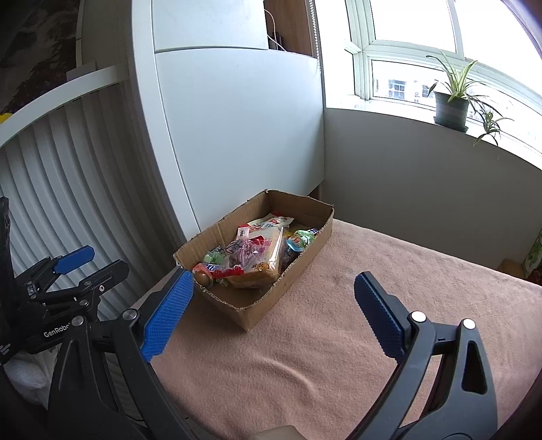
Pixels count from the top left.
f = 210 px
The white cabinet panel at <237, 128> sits 41 cm from the camera.
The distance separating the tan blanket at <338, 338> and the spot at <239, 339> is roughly 13 cm.
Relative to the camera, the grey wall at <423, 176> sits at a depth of 59 cm.
